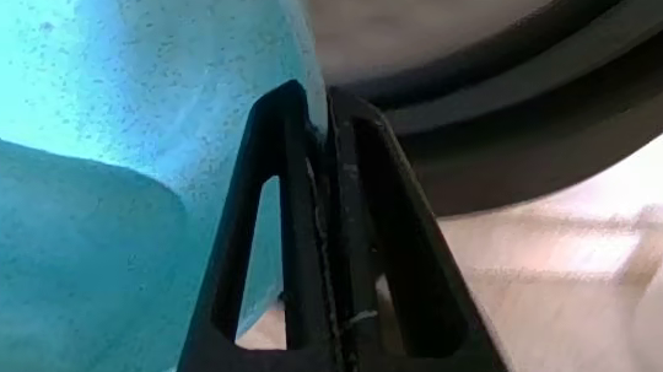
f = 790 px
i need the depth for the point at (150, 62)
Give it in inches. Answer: approx. 6.8 inches
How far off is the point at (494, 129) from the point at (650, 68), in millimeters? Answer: approx. 45 millimeters
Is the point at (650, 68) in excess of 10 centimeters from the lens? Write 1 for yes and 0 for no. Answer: 1
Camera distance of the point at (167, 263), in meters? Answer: approx. 0.179 meters
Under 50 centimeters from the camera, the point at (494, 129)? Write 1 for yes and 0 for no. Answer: 1
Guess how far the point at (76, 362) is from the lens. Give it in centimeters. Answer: approx. 16.5 centimeters
